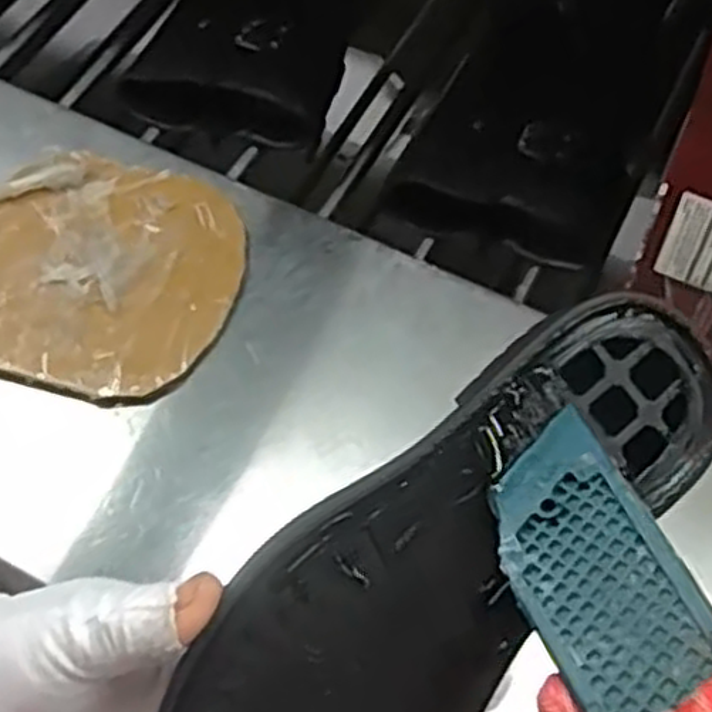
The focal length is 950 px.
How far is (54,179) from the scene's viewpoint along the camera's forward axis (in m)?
0.525

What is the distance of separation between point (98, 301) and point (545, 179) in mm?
253

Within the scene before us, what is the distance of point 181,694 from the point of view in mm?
249

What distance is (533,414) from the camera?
25.4 cm

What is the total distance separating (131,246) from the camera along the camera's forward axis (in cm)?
50.6

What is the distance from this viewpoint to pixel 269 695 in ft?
0.835

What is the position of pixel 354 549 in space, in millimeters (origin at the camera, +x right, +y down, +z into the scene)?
(-1, 52, 256)

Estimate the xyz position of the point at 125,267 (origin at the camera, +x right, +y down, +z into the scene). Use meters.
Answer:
(-0.122, -0.046, 0.498)

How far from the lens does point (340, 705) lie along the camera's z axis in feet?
0.839

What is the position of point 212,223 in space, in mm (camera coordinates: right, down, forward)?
(-79, -72, 518)

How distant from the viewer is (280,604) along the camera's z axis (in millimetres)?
254

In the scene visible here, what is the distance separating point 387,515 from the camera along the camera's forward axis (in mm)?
255

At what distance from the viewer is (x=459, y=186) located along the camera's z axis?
20.96 inches

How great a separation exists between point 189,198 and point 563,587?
37.1 cm

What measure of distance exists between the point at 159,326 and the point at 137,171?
108 mm
